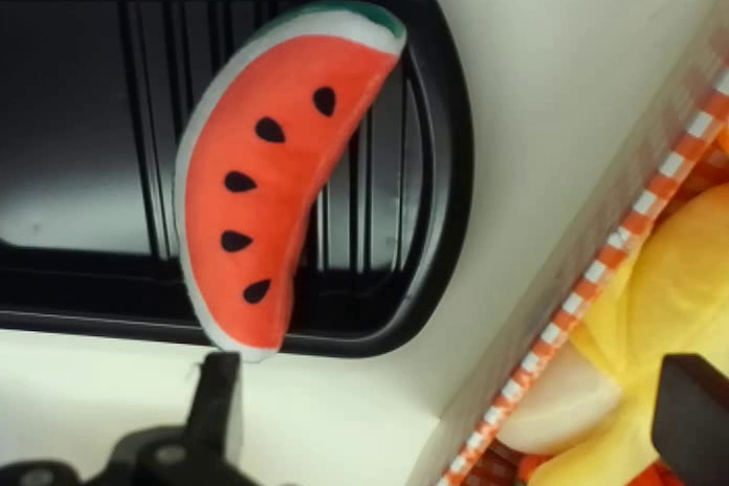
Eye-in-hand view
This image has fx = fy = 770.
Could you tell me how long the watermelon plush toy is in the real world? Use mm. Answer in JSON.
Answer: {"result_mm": 120}
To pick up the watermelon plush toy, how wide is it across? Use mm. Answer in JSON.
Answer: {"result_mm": 49}
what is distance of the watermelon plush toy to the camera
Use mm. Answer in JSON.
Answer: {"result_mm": 239}
